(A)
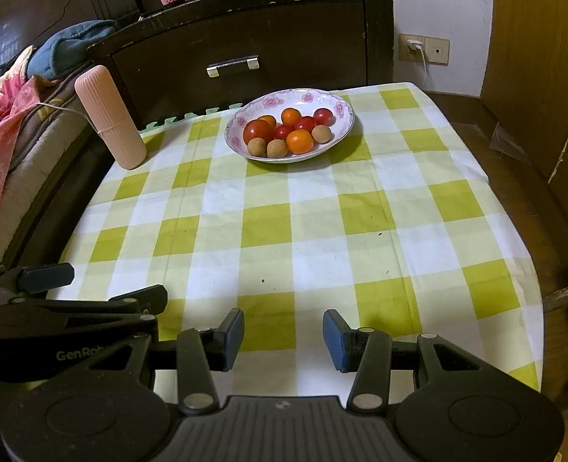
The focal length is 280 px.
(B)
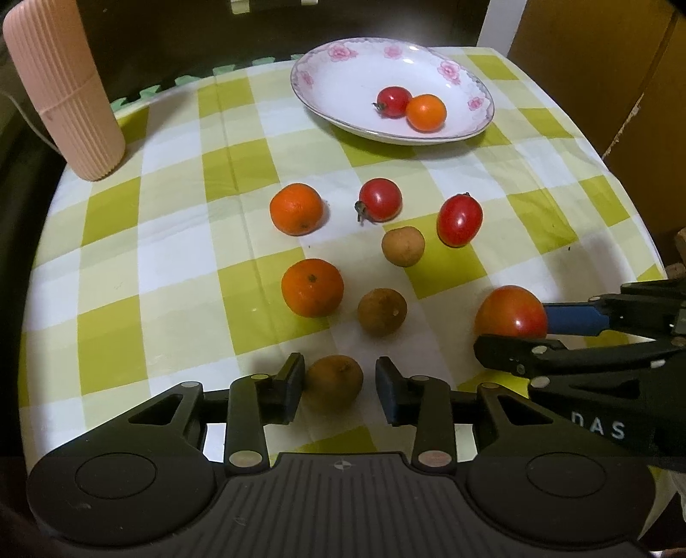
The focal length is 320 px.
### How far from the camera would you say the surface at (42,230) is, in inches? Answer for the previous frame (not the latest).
12.9 in.

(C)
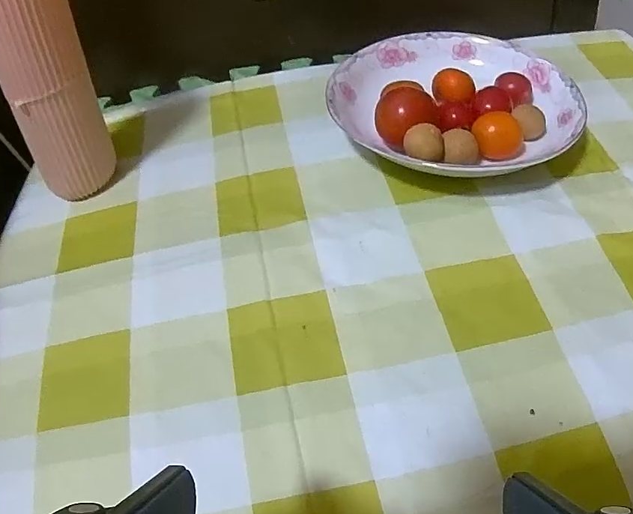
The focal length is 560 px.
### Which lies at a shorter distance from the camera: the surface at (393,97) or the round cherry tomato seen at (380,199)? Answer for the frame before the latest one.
The round cherry tomato seen at (380,199).

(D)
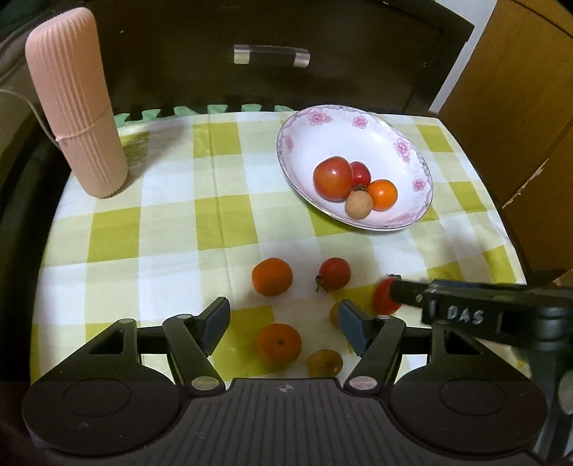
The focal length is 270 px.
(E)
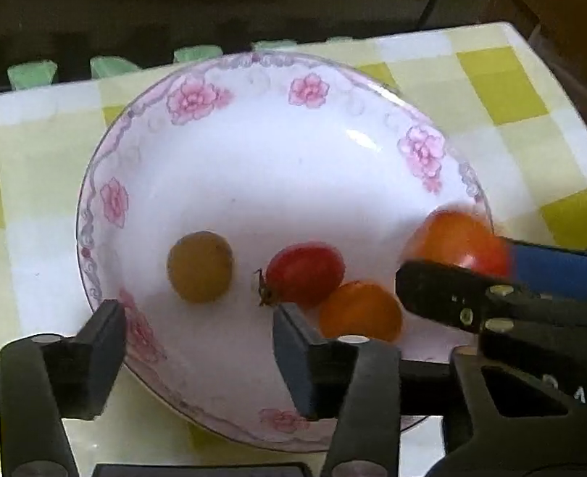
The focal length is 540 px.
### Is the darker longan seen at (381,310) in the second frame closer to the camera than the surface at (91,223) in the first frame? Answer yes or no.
Yes.

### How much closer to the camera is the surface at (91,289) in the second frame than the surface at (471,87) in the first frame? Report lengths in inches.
22.8 in.

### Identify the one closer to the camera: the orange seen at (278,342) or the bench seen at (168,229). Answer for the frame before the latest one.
The orange.

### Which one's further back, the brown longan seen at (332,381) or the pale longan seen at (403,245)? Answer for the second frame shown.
The pale longan.

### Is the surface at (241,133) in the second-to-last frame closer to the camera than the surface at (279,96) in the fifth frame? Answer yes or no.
No.

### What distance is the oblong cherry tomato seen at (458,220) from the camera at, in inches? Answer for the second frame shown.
7.5 in.

